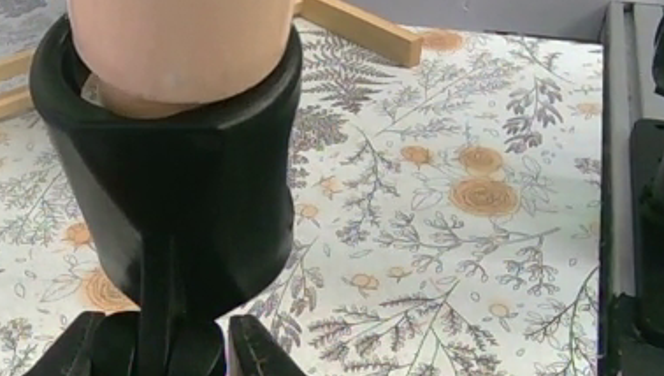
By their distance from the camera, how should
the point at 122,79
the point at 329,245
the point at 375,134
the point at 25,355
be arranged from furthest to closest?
the point at 375,134
the point at 329,245
the point at 25,355
the point at 122,79

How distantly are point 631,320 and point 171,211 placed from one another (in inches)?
13.09

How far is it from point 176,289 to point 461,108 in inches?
18.30

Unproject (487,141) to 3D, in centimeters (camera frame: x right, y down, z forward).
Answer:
(9.8, -3.0, 52.8)

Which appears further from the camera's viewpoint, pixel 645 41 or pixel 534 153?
pixel 645 41

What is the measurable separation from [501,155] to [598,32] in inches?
10.95

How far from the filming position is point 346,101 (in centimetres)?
56.8

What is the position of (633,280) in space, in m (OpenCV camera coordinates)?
(0.148, 0.047, 0.414)

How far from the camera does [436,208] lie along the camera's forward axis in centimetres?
46.5

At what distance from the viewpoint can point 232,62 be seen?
0.10 metres

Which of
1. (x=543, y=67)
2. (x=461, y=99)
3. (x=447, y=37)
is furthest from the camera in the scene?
(x=447, y=37)

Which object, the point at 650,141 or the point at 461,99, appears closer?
the point at 650,141

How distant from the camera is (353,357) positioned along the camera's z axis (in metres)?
0.37

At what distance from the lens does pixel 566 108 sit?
22.23 inches

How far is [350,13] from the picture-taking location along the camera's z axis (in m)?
0.64

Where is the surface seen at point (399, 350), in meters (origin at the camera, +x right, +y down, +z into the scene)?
(0.031, 0.078, 0.371)

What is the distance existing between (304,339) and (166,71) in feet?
0.95

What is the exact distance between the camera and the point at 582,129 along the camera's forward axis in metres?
0.54

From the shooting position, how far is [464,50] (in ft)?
2.09

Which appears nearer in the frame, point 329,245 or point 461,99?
point 329,245

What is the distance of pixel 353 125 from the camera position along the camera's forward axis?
0.54 meters

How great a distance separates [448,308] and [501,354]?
0.04 meters
